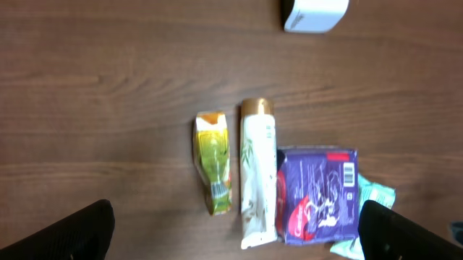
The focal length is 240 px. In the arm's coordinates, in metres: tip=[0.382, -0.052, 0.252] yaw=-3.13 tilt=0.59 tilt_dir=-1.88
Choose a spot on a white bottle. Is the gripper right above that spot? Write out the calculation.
White bottle: pixel (257, 156)
Going straight down, the gripper lands at: (194, 171)
Offset right in the image ≈ 0.080 m
Offset up in the image ≈ 0.023 m
Image right, in the arm's axes = (cos(yaw), sin(yaw)) = (cos(-3.13), sin(-3.13)) = (-1.000, -0.012)
Image up, in the arm's axes = (-sin(yaw), cos(yaw)) = (0.012, -1.000)
Move = offset right × image right + offset up × image up = 0.080 × (-1.000, -0.012) + 0.023 × (0.012, -1.000) = (-0.080, -0.024) m
Target = tip + move = (0.382, -0.052) + (-0.080, -0.024) = (0.302, -0.076) m
Distance to move = √((-0.080)² + (-0.024)²) = 0.084 m
Lined up (within 0.02 m)? 0.084 ≥ 0.02, so no
